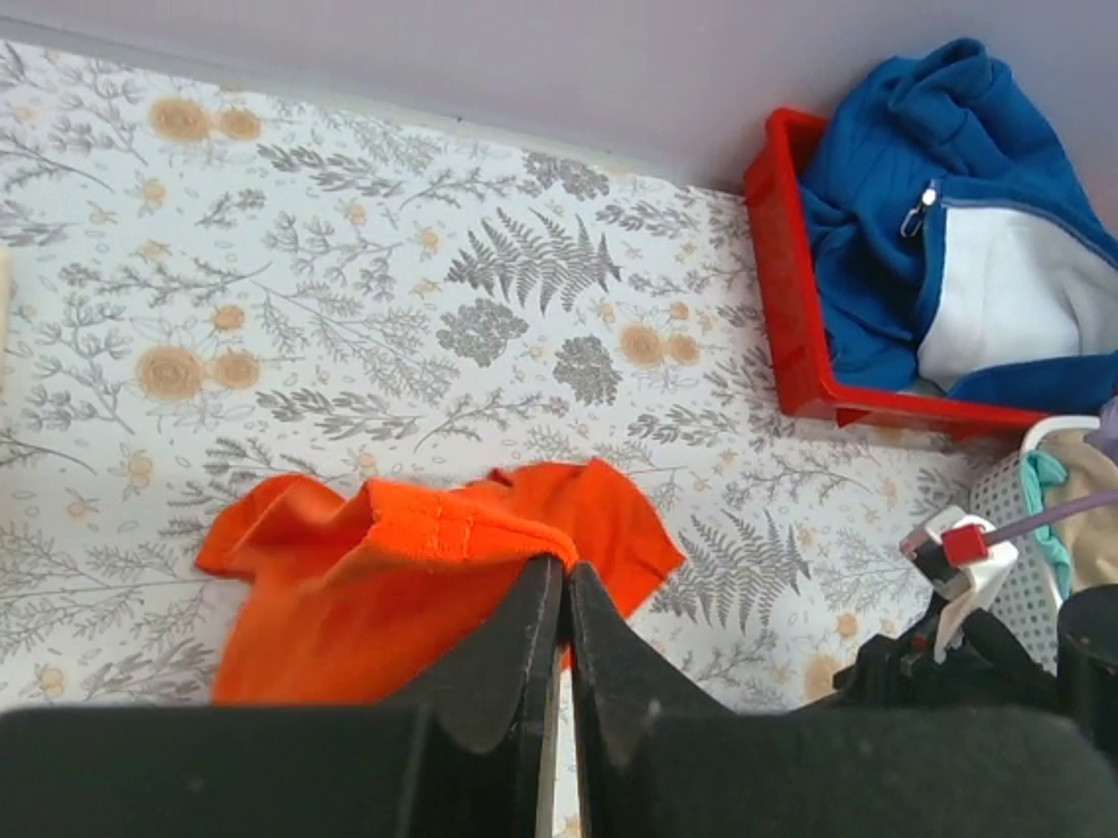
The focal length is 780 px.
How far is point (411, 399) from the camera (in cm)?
55.8
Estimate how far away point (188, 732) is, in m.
0.033
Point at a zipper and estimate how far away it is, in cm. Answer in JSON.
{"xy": [913, 217], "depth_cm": 65.8}
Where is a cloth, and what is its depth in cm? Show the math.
Position in the image: (1006, 296)
Opposite edges: (840, 107), (1058, 411)
Size in pixels = √((1058 − 840)² + (411 − 107)²) = 374 px
Actual size ≈ 34.3 cm
Depth = focal length × actual size ÷ size in pixels = 780 × 34.3 ÷ 374 = 71.5 cm
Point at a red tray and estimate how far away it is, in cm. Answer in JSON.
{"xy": [809, 393], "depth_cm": 64.3}
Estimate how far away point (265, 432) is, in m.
0.511
